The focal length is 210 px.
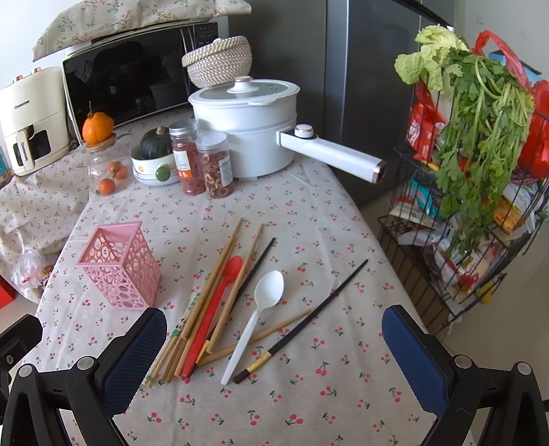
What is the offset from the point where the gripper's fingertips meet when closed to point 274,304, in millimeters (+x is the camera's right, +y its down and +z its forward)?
(-3, 56, 183)

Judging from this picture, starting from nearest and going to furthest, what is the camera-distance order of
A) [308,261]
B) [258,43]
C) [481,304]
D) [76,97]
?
[308,261], [76,97], [481,304], [258,43]

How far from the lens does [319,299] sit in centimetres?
32.4

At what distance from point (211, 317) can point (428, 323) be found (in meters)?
0.469

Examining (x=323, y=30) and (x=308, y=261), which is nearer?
(x=308, y=261)

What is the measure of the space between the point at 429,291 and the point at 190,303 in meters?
0.458

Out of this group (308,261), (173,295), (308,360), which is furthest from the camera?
(308,261)

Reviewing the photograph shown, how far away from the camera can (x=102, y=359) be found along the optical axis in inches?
2.51

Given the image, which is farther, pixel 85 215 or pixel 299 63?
pixel 299 63

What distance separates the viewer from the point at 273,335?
0.288 metres

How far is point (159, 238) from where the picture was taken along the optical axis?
41.6 cm

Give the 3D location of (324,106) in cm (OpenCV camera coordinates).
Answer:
(13.7, -34.8, 64.6)

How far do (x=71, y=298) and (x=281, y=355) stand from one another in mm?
348

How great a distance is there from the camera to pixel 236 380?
0.786 feet

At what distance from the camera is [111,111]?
0.527 meters

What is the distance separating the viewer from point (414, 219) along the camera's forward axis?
1.585 feet

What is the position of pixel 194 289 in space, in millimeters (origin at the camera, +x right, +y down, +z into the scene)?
(-114, 83, 339)

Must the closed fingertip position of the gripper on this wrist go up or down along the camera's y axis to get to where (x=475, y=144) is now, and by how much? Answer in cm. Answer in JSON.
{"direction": "up", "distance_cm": 13.8}

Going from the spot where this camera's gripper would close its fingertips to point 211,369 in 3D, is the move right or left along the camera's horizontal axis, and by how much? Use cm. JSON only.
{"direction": "left", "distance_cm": 7.5}

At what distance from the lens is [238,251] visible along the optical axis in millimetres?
395

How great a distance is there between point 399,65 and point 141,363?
1.548 feet

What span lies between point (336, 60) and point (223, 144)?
38.9 cm

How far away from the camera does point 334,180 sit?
0.539 meters

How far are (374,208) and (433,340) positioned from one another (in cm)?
94.4

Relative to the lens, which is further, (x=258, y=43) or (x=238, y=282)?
(x=258, y=43)

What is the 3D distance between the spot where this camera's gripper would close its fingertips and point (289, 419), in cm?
17.2

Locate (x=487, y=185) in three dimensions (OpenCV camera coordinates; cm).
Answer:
(25.7, -5.5, 22.7)
